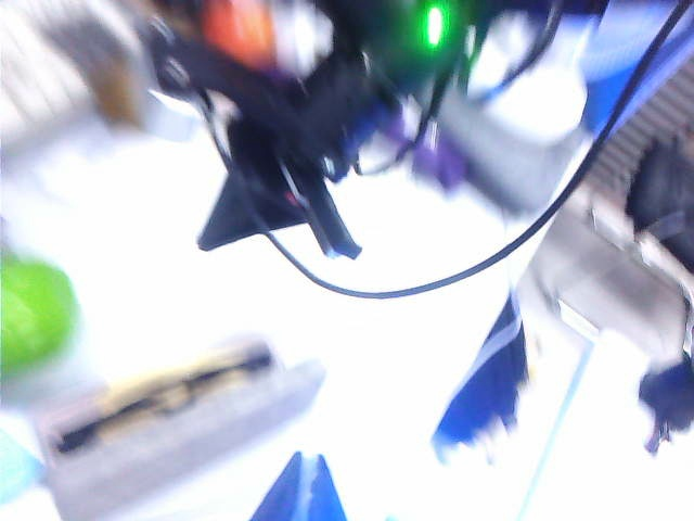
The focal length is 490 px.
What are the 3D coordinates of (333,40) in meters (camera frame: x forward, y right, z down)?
(0.264, -0.012, -0.118)

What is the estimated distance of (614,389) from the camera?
1.675 ft

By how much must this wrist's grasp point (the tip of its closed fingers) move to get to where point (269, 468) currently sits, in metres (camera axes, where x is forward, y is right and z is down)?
(0.252, -0.052, 0.107)

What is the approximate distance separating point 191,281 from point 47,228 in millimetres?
115

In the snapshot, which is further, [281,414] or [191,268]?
[191,268]

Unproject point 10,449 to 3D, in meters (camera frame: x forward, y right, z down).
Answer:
(0.273, -0.192, 0.104)

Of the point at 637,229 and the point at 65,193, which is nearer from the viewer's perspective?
the point at 65,193

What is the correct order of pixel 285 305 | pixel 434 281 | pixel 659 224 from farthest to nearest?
pixel 659 224, pixel 434 281, pixel 285 305

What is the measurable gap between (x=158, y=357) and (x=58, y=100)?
23.7 cm

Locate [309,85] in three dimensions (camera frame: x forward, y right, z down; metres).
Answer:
(0.267, -0.025, -0.096)

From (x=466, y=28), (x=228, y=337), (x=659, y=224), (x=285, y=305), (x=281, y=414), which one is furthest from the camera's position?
(x=659, y=224)

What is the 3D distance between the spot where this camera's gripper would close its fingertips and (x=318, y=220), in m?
0.174

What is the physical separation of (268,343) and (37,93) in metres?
0.284

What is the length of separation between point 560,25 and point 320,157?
13.4cm

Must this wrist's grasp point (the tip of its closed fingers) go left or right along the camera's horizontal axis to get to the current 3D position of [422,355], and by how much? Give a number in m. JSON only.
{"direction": "right", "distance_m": 0.069}

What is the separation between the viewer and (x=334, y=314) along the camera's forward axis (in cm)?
43.5

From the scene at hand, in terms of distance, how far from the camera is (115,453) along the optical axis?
0.940ft

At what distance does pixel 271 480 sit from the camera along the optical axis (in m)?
0.344

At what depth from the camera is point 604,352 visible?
1.758ft

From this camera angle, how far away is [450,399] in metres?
0.437

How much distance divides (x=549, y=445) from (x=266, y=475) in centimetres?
27.1

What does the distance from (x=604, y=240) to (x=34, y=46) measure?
1.956 meters

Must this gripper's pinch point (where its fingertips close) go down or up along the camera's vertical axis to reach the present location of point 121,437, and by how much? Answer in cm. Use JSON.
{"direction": "down", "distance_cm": 6.6}

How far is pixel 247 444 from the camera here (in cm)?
34.2

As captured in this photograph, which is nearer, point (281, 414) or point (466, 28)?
point (466, 28)

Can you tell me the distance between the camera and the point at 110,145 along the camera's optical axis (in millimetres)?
439

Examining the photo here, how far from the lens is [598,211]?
6.376 ft
